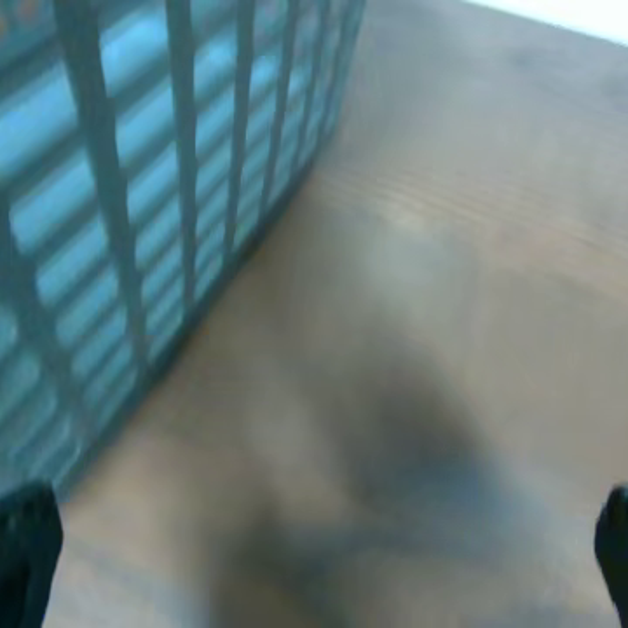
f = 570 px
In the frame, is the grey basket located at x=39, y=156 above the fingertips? Yes.
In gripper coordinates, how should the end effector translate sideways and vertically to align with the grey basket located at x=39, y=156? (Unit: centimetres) It's 6.0 cm left and 5.0 cm up in the gripper's frame.
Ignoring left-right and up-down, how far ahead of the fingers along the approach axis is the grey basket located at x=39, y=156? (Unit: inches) Estimated 2.1 in.
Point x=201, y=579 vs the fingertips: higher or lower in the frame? Point x=201, y=579 is lower in the frame.
